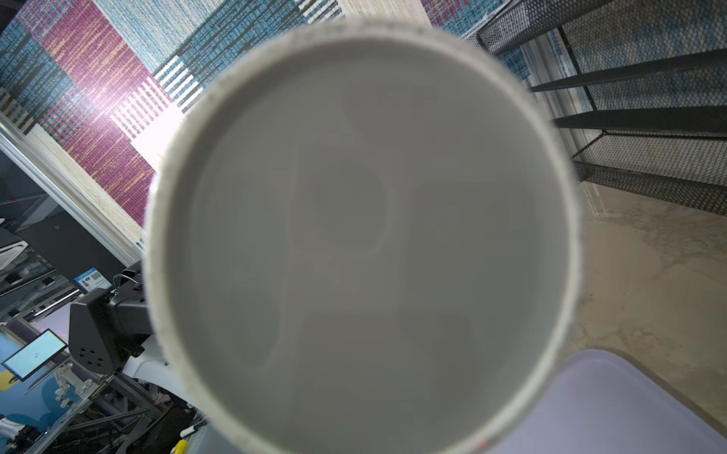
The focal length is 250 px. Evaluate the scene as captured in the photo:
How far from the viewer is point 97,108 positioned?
55.4 cm

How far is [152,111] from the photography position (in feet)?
1.84

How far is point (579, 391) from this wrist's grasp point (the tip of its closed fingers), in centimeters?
35.9

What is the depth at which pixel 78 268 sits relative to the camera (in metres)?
0.67

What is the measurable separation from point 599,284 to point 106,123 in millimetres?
979

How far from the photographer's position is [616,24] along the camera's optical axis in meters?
0.40

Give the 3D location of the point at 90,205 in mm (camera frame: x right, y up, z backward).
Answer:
(-644, 41, -611)

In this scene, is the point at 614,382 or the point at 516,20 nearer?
the point at 614,382

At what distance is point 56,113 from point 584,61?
1066 mm

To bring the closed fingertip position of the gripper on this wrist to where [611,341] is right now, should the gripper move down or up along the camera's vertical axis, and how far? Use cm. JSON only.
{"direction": "down", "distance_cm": 8.8}

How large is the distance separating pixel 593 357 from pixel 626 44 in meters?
0.44

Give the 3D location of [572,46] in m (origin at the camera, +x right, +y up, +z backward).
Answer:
(0.385, 0.299, -0.461)

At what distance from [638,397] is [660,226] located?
0.882 feet

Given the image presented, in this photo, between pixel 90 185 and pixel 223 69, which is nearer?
pixel 223 69

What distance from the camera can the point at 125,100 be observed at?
55.1cm

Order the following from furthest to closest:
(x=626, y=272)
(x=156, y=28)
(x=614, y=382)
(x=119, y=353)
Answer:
(x=156, y=28) → (x=626, y=272) → (x=119, y=353) → (x=614, y=382)

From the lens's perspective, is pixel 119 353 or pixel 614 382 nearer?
pixel 614 382

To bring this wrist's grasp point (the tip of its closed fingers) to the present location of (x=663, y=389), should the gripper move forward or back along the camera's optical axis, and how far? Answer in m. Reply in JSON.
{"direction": "forward", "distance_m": 0.163}

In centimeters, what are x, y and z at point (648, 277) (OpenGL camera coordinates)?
(39.6, -6.9, -35.0)

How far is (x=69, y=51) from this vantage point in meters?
0.52

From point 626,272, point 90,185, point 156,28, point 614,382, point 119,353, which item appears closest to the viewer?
point 614,382

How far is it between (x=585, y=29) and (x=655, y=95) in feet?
0.49

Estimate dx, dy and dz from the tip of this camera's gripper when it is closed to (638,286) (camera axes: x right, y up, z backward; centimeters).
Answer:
(38.4, -3.0, -25.6)

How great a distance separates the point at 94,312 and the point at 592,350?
614 millimetres

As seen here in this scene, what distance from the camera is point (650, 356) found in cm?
28.9

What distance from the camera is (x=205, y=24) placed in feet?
1.69

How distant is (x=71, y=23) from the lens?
50.7cm
